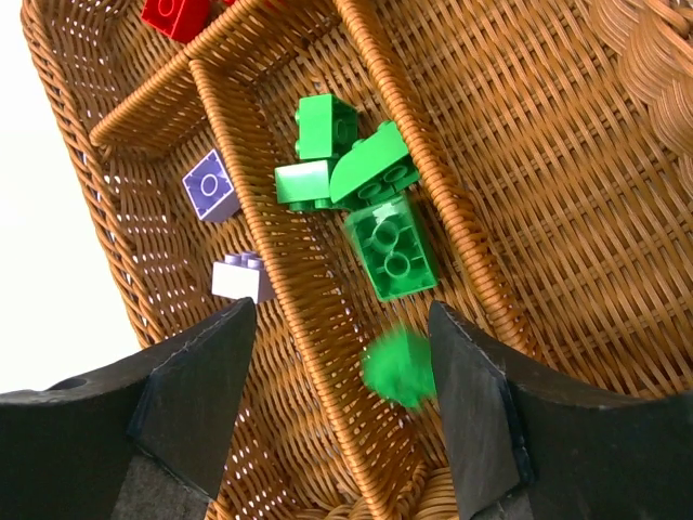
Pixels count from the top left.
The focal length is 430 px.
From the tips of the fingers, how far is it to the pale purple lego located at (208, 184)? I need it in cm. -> 15.3
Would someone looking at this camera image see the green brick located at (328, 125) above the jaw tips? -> yes
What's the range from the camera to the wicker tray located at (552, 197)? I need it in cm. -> 20.2
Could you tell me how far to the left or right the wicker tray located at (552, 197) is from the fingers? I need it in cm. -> right: 9.9
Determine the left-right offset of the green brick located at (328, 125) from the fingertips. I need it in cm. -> left: 0.9
